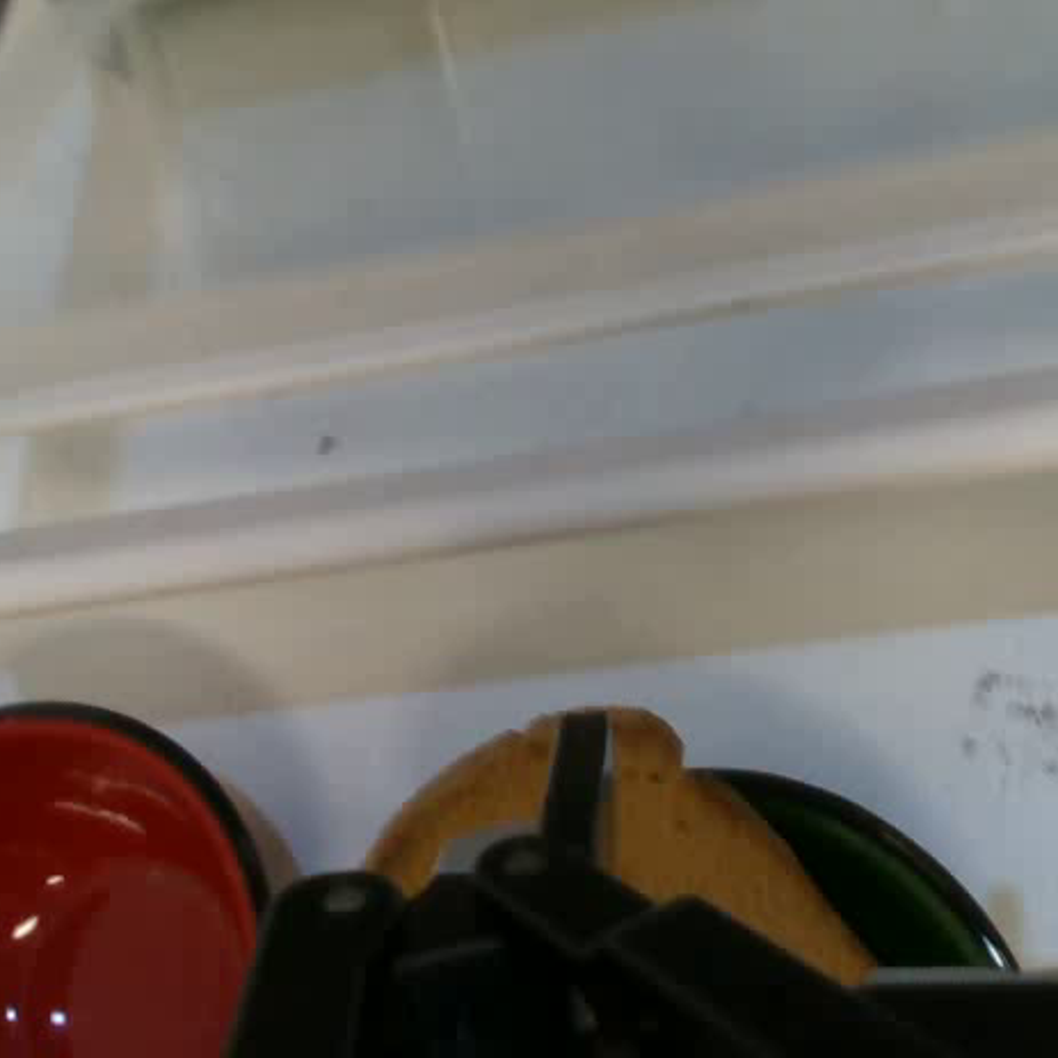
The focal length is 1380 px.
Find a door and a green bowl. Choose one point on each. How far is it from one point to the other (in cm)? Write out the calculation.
Door: pixel (682, 302), depth ≈ 27.1 cm
Green bowl: pixel (908, 887), depth ≈ 32.0 cm
Difference across the image ≈ 13.8 cm
Depth difference = 32.0 − 27.1 = 4.9 cm
Straight-line distance = √(difference across the image² + depth difference²) = √(13.8² + 4.9²) = 14.6 cm
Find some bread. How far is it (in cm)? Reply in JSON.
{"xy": [704, 842], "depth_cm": 31.1}
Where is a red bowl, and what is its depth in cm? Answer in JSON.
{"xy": [53, 887], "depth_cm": 42.2}
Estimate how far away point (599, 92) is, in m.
0.467
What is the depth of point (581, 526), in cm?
30.8
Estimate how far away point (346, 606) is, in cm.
43.4
